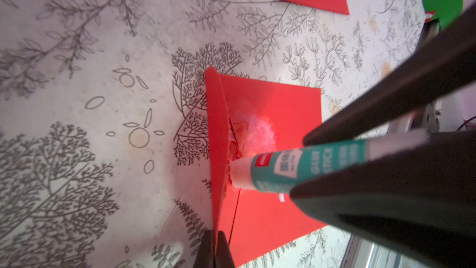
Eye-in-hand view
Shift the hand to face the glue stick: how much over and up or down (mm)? 21 millimetres right; 44 millimetres up
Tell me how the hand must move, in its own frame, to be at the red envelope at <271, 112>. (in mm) 36 millimetres right; 48 millimetres up; 52 millimetres forward
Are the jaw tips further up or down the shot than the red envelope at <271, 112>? down
